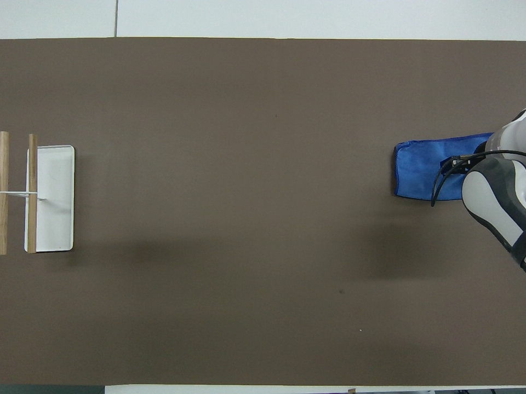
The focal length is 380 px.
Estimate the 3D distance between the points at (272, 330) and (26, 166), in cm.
68.0
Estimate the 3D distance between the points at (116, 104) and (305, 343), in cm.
69.4
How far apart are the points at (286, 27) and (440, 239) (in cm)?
61.6
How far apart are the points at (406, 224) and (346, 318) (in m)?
0.25
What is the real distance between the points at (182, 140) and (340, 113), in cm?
37.5
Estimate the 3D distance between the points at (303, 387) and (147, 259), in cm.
44.3
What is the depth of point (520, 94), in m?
0.88
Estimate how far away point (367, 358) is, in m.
0.82
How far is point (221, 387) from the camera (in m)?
0.81
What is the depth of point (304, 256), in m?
0.84
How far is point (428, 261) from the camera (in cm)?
84.1
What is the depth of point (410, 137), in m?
0.87
